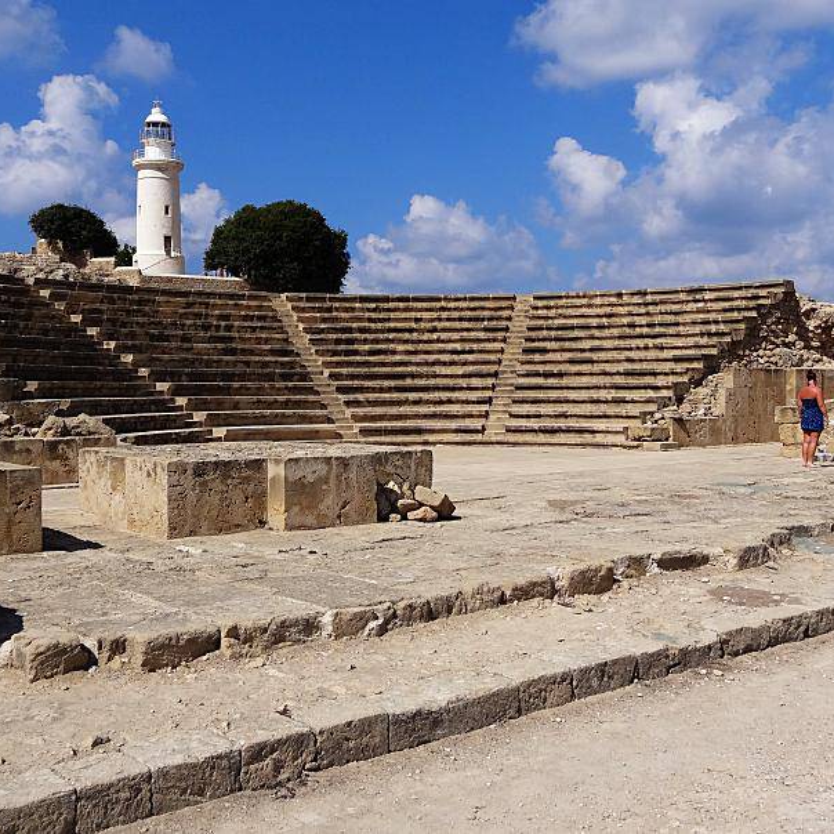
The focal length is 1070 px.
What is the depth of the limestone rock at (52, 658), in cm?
414.1
